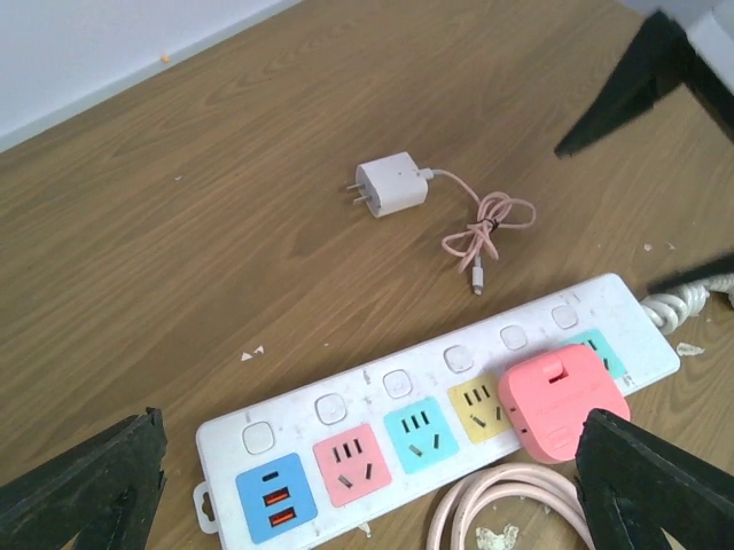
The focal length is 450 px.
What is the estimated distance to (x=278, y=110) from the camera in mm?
405

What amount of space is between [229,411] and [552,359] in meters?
0.197

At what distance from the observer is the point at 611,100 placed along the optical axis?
0.767ft

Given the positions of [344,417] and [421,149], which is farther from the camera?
[421,149]

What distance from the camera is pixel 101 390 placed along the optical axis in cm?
27.2

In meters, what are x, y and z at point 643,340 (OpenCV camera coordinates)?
(0.186, 0.041, 0.298)

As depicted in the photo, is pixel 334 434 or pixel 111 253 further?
pixel 111 253

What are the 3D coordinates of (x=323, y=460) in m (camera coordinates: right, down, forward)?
(-0.022, 0.096, 0.239)

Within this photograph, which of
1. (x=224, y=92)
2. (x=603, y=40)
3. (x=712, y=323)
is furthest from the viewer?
(x=603, y=40)

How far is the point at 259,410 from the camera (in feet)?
0.813

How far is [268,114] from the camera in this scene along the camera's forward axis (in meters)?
0.402

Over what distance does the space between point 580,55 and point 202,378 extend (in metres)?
0.522

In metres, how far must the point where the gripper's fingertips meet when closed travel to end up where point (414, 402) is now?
0.172

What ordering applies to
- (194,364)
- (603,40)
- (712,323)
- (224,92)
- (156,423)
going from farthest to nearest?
1. (603,40)
2. (224,92)
3. (712,323)
4. (194,364)
5. (156,423)

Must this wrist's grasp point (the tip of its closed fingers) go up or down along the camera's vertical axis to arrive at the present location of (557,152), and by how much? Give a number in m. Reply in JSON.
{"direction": "up", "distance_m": 0.108}

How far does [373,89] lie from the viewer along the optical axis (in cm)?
43.5

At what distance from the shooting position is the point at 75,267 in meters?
0.308

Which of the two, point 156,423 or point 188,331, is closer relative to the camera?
point 156,423

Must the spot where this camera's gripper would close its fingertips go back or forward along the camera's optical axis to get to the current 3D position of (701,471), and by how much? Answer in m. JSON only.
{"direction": "back", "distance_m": 0.026}

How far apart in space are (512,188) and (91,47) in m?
0.377

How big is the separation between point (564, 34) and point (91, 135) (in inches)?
20.29

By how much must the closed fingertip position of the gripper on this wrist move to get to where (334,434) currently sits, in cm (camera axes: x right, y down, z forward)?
(-1.8, 5.1, 15.1)

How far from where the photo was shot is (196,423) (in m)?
0.269

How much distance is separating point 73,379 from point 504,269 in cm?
30.4

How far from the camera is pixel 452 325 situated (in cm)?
32.2

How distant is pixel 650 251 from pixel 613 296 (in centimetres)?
10.0

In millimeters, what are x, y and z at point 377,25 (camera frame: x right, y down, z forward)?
(14, -277, 487)
